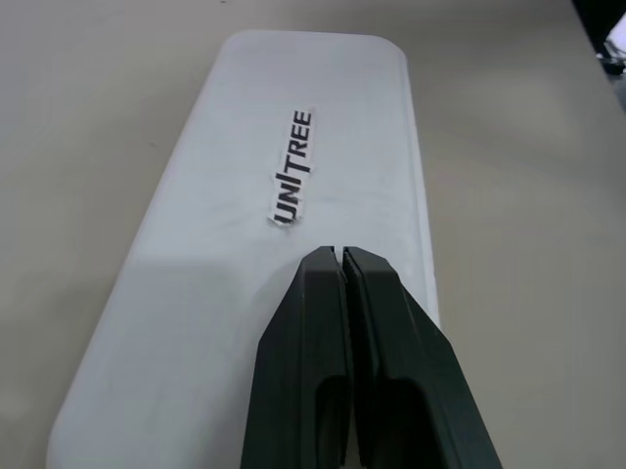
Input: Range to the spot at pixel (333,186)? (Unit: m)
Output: 0.114
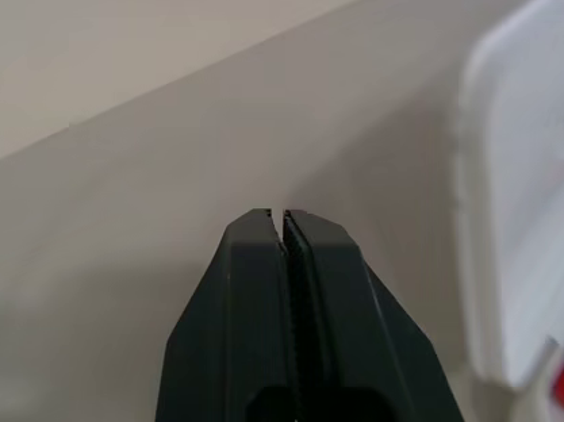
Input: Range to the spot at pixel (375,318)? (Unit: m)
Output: 0.067
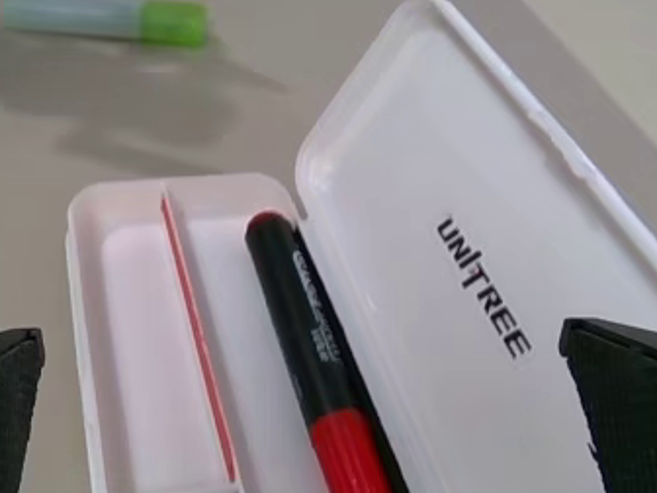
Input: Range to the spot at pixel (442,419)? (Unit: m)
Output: 0.224
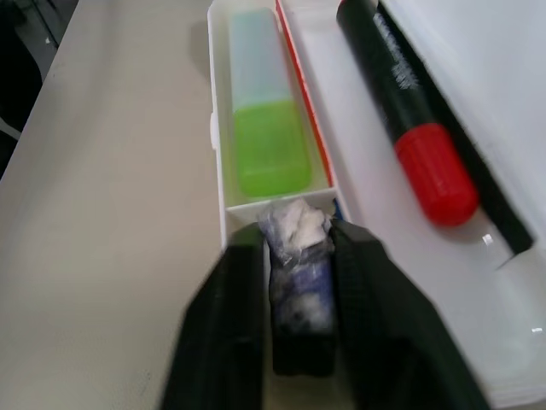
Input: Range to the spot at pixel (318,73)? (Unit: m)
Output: 0.155
